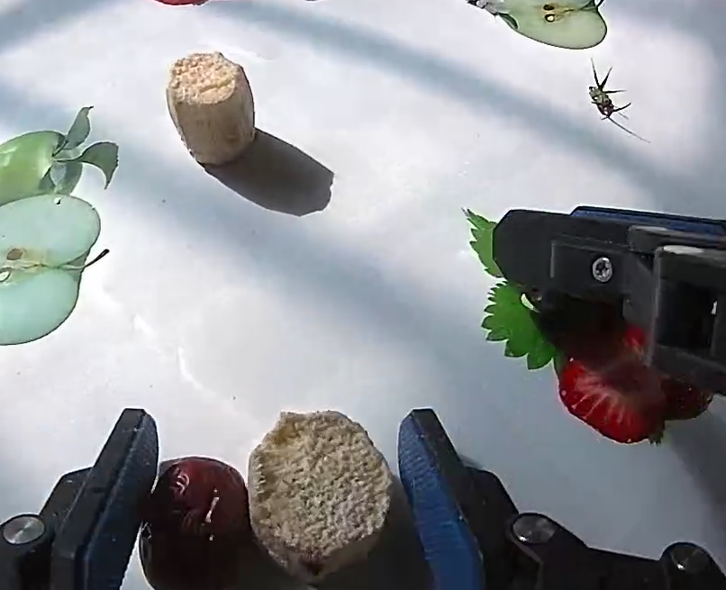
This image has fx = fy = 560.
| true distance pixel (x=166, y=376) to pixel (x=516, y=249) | 0.094 m |
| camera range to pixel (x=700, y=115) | 0.213 m |
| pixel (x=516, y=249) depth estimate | 0.136 m |
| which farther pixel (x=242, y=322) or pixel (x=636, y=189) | pixel (x=636, y=189) |
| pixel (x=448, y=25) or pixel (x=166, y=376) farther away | pixel (x=448, y=25) |
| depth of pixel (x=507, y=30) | 0.238 m |
